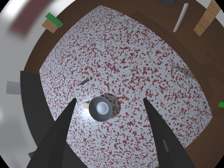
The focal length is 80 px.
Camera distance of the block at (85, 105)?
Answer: The distance from the camera to the block at (85, 105) is 0.398 m.
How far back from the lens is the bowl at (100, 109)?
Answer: In this image, the depth of the bowl at (100, 109) is roughly 0.401 m.
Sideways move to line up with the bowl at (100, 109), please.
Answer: For the fingers to line up with the bowl at (100, 109), the hand should shift 0.053 m to the left.
